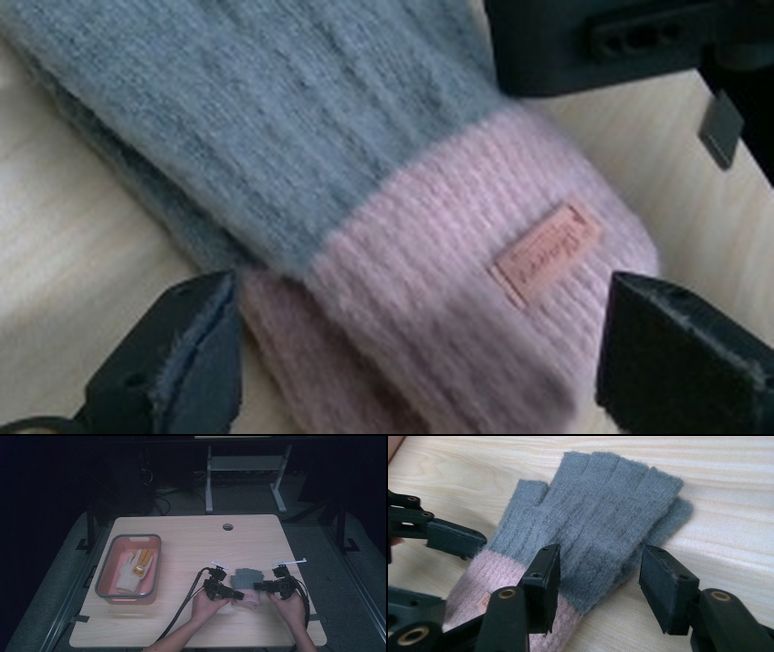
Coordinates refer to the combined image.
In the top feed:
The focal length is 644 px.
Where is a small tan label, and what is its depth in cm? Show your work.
Location: (548, 252)
Endpoints: (529, 232), (567, 273)
Size in the image = √((567 − 529)² + (273 − 232)²) = 56 px
Actual size ≈ 1.2 cm
Distance = focal length × actual size / size in the image = 644 × 1.2 / 56 = 13.8 cm
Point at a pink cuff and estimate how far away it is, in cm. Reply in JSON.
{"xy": [450, 323], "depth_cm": 11.9}
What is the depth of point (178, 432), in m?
0.072
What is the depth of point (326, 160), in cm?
12.8
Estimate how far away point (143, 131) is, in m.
0.114
